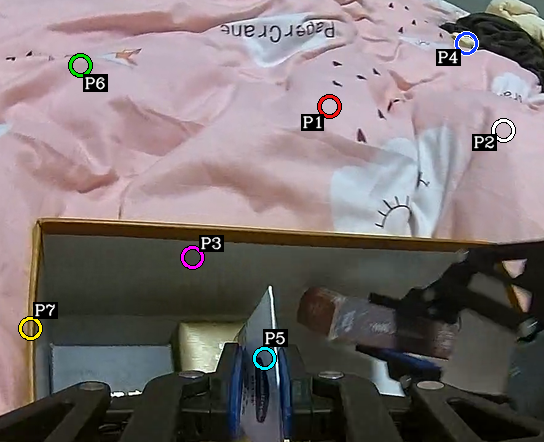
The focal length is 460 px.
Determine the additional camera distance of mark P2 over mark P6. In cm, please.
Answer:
Around 6.3 cm.
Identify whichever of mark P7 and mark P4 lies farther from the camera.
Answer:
Mark P4.
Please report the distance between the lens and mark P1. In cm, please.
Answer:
Around 43.4 cm.
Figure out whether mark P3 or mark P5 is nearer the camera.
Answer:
Mark P5.
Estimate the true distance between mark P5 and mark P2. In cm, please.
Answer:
Around 40.8 cm.
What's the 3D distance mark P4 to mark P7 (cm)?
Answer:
Around 98.6 cm.
